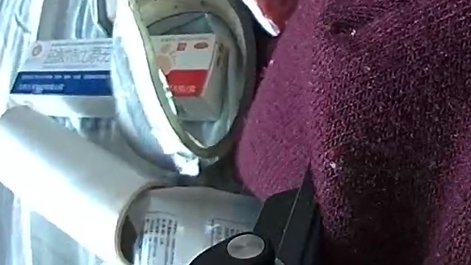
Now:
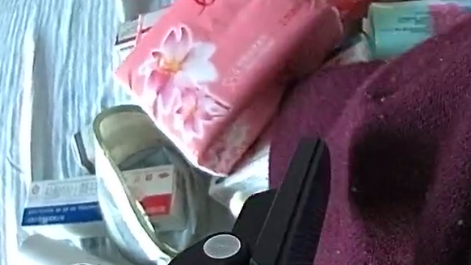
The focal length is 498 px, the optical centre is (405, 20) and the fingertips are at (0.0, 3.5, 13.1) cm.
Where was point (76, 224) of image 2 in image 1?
[77, 97]
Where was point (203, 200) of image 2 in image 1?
[251, 79]
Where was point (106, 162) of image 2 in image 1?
[130, 19]
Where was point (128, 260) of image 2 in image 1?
[136, 154]
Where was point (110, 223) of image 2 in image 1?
[121, 103]
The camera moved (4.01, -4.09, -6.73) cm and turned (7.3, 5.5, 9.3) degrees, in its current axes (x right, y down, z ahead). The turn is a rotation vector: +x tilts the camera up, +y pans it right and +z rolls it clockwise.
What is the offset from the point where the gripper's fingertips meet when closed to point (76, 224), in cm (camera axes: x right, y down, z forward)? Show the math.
In image 1: (77, 97)
Lens distortion: too large to triangulate
Depth ≈ 25.5 cm
Right of the camera ≈ -21.7 cm
Down from the camera ≈ 13.4 cm
From the fingertips = (right, down, depth) - fingertips = (-21.7, 13.4, 25.5) - (0.0, 3.5, 13.1) = (-21.7, 9.9, 12.4) cm
Between the fingers? no
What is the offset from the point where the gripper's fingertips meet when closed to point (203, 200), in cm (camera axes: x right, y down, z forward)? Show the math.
In image 1: (251, 79)
Lens distortion: too large to triangulate
Depth ≈ 26.7 cm
Right of the camera ≈ -12.1 cm
Down from the camera ≈ 10.8 cm
From the fingertips = (right, down, depth) - fingertips = (-12.1, 10.8, 26.7) - (0.0, 3.5, 13.1) = (-12.1, 7.3, 13.6) cm
Between the fingers? no
